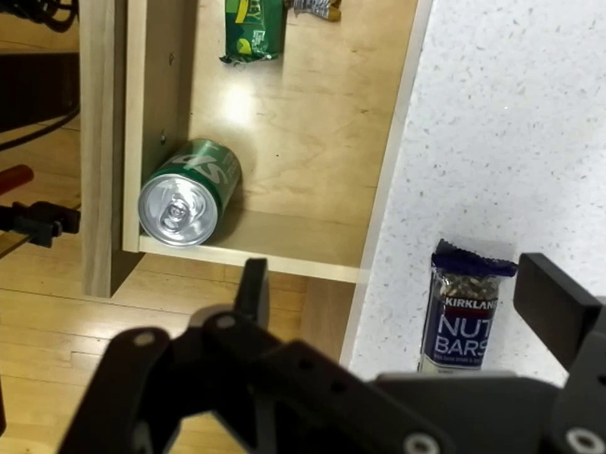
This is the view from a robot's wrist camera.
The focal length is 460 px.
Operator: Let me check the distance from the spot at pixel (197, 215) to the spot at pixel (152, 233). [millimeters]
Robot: 36 millimeters
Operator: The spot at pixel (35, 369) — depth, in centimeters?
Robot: 135.7 centimeters
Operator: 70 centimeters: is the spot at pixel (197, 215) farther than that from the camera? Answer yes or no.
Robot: no
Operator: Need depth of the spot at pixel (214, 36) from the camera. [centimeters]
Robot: 36.7 centimeters
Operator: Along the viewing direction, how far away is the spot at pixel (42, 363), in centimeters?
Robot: 134.8 centimeters
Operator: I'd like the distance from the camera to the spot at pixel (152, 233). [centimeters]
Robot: 31.7 centimeters
